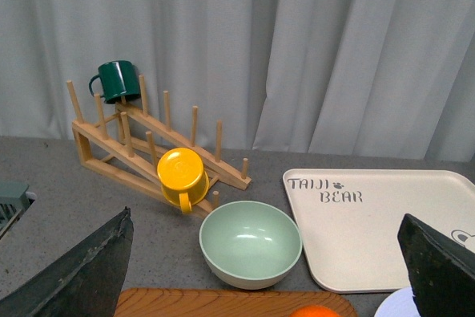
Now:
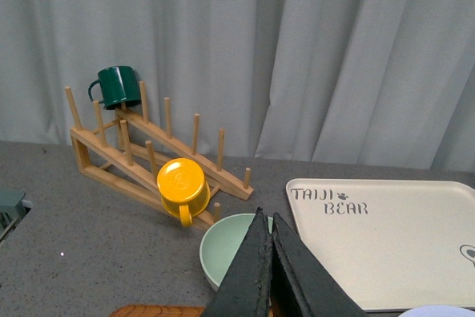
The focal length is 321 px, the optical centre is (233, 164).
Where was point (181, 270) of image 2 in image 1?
[181, 255]
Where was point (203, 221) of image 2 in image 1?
[202, 209]
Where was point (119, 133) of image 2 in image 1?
[120, 126]
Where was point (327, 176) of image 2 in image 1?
[323, 166]
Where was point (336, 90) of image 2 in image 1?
[330, 82]
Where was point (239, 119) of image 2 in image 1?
[237, 112]
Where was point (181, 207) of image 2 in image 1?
[181, 195]
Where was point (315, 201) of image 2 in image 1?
[312, 190]
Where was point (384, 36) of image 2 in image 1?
[377, 29]
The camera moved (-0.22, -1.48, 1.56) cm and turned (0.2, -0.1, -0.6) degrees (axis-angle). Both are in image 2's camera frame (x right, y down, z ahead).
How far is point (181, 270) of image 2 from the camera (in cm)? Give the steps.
Match in image 1: (181, 255)
Lens distortion: small
Corrected for the turn = (181, 255) rotated by (-0.2, 0.1, 0.6) degrees = (181, 256)
Parallax in y = 256 − 270 = -14 px
Pixels from centre = 256 − 164 = 92 px
Depth = (focal length × move down − pixels from centre × move ahead) / parallax = (321 × (-1.48) − 92 × 1.56) / (-14) = (-475.08 − 143.52) / (-14) = -618.6 / (-14) = 44.2 cm
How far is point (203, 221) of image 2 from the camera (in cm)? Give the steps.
Match in image 1: (202, 209)
Lens distortion: small
Corrected for the turn = (202, 209) rotated by (-0.2, 0.1, 0.6) degrees = (202, 210)
Parallax in y = 210 − 221 = -11 px
Pixels from centre = 210 − 164 = 46 px
Depth = (focal length × move down − pixels from centre × move ahead) / parallax = (321 × (-1.48) − 46 × 1.56) / (-11) = (-475.08 − 71.76) / (-11) = -546.84 / (-11) = 49.7 cm
